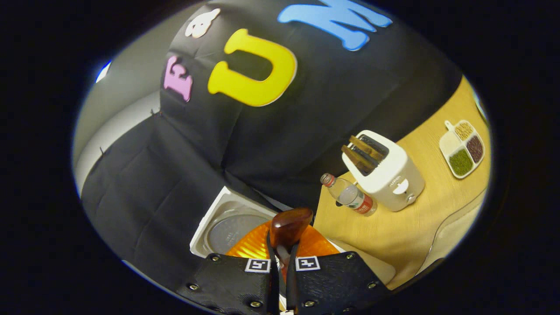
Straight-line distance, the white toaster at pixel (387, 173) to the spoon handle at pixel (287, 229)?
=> 265 mm.
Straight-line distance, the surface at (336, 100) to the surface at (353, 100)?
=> 63 mm.
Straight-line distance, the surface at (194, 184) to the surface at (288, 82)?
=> 739 mm.
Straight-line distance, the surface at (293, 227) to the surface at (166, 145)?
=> 835 mm.
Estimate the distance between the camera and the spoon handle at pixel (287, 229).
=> 73 mm.
